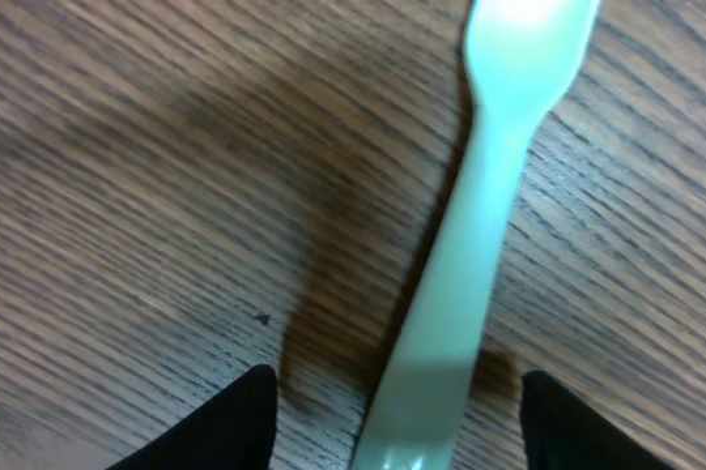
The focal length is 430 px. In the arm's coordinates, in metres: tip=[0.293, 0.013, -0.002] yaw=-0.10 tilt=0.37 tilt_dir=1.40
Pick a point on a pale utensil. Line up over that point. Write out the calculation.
Pale utensil: pixel (527, 34)
Spot straight below the gripper: (398, 379)
Offset right in the picture: about 0.027 m
Offset up in the picture: about 0.078 m
Picture right, in the arm's axes = (cos(yaw), sin(yaw)) = (cos(-0.10), sin(-0.10)) = (0.995, -0.100)
Picture up, in the arm's axes = (-sin(yaw), cos(yaw)) = (0.100, 0.995)
Move = offset right * picture right + offset up * picture up = 0.027 * (0.995, -0.100) + 0.078 * (0.100, 0.995) = (0.035, 0.075) m
Goal = tip + move = (0.293, 0.013) + (0.035, 0.075) = (0.328, 0.088) m
Length of the move = sqrt(0.035^2 + 0.075^2) = 0.083 m
Lined up before the move (within 0.02 m)? 0.083 >= 0.02, so no
